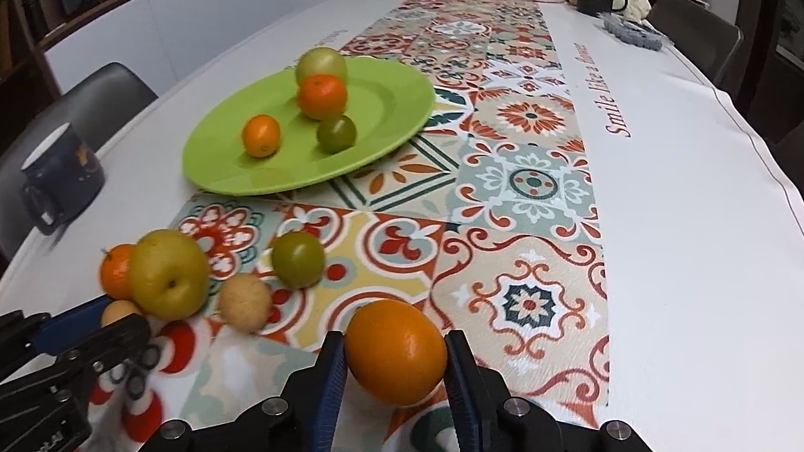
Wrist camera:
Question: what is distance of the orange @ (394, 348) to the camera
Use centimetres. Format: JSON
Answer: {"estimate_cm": 10.0}

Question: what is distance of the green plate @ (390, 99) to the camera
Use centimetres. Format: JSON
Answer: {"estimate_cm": 28.2}

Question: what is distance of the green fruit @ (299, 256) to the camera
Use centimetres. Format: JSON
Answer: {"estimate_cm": 16.7}

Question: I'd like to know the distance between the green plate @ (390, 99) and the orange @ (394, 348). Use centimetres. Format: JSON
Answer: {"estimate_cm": 23.9}

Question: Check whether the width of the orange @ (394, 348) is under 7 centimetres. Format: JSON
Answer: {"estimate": true}

